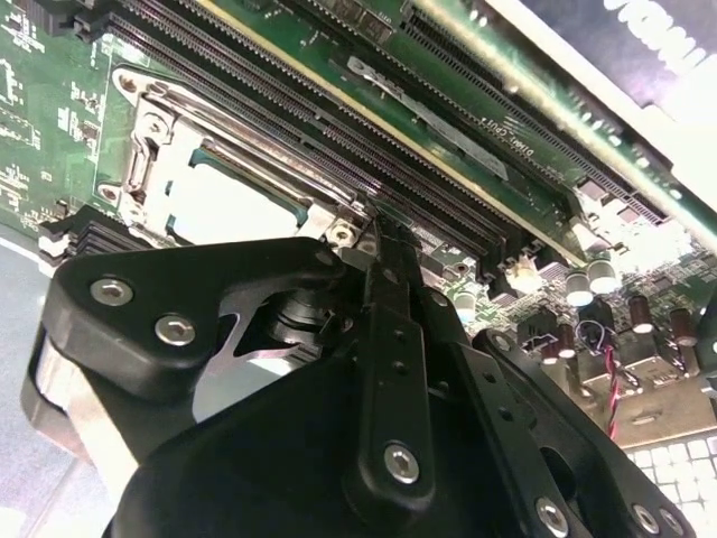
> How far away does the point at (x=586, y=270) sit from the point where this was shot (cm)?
~15.1 cm
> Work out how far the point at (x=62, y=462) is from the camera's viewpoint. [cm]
~17.7 cm
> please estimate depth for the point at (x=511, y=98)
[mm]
~103 mm
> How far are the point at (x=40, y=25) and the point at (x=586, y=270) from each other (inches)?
~6.8 in
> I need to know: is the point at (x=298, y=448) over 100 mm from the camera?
No
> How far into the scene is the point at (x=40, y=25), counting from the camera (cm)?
~10.7 cm
